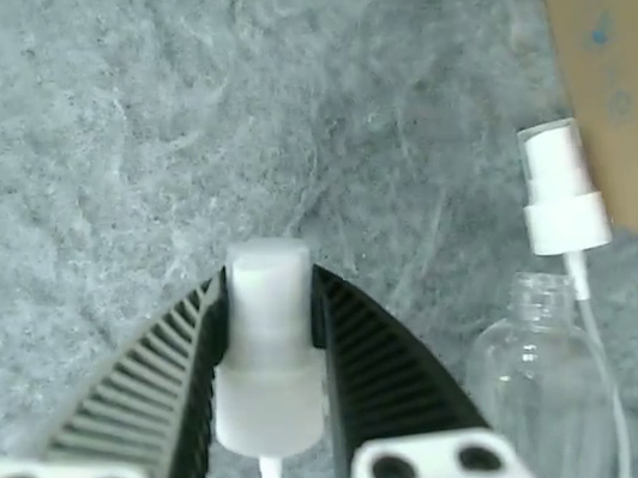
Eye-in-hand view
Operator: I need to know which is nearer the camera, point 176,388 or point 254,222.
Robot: Point 176,388, it seems.
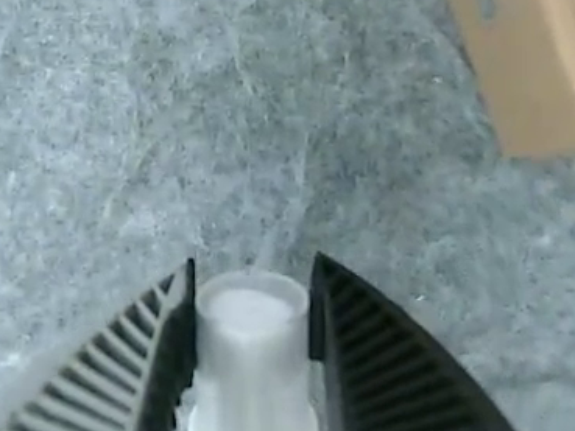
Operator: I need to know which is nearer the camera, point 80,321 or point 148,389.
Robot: Point 148,389, it seems.
